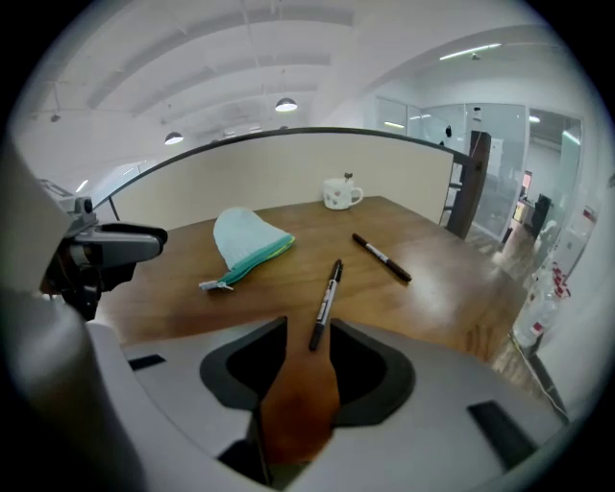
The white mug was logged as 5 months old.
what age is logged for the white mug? 5 months
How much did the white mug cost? I can't tell the mug's price from a photo.
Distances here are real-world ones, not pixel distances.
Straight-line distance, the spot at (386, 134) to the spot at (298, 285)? 67.5 cm
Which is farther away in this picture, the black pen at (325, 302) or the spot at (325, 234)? the spot at (325, 234)
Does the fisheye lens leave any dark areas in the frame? Yes, the corners of the image are black.
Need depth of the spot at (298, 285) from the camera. 20.7 cm
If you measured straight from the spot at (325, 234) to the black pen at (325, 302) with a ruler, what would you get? 18.3 cm
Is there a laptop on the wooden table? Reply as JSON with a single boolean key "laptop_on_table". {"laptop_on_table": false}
